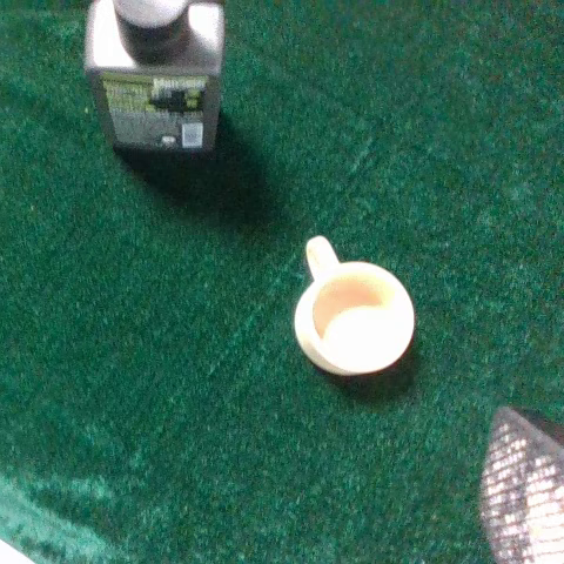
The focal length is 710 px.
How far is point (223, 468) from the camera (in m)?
0.39
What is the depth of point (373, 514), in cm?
38.2
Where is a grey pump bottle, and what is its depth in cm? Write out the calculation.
Position in the image: (154, 73)
Opposite edges: (91, 82), (220, 82)
Size in the image = 220 - 91 = 129 px
True size ~ 6.1 cm
Depth = focal length * true size / size in the image = 710 * 6.1 / 129 = 33.6 cm
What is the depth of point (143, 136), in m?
0.40
